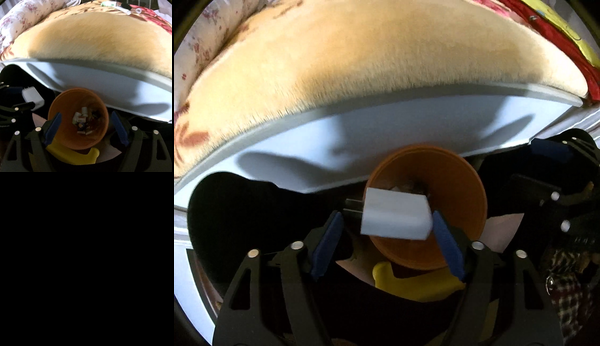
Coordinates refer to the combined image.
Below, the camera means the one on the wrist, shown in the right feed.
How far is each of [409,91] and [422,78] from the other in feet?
0.057

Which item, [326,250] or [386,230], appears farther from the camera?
[386,230]

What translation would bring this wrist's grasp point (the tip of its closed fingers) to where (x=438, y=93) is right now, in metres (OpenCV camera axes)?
(0.048, -0.110, 0.007)

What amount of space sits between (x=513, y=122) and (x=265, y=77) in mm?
454

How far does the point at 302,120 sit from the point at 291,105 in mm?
22

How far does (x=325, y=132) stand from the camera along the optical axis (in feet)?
0.675

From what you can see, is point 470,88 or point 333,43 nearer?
point 333,43

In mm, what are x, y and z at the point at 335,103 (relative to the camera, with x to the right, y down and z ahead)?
(-40, -54, 113)

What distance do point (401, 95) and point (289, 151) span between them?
0.633ft

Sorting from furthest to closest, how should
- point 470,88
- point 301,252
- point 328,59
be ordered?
point 470,88, point 328,59, point 301,252

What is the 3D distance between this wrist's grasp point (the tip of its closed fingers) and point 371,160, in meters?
0.233

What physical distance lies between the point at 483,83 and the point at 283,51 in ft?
0.575

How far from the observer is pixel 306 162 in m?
0.277

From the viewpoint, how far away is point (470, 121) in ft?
0.860

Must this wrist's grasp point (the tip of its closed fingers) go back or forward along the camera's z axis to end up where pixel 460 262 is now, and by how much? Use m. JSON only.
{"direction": "back", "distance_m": 0.065}

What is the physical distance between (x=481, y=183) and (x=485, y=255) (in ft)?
0.834

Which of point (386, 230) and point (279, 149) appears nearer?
point (386, 230)

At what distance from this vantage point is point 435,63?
0.102 metres

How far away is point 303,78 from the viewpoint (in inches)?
3.46

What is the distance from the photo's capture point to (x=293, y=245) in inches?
2.60

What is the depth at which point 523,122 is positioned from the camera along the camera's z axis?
0.307 metres

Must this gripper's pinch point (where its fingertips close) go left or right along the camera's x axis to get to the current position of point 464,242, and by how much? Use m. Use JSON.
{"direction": "right", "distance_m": 0.042}

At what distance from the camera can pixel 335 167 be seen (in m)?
0.338

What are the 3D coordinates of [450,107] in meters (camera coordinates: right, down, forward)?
(0.087, -0.092, 0.207)

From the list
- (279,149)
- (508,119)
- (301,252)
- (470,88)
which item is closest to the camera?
(301,252)

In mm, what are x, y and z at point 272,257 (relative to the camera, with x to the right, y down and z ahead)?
(-62, 46, 63)

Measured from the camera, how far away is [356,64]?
3.65 inches
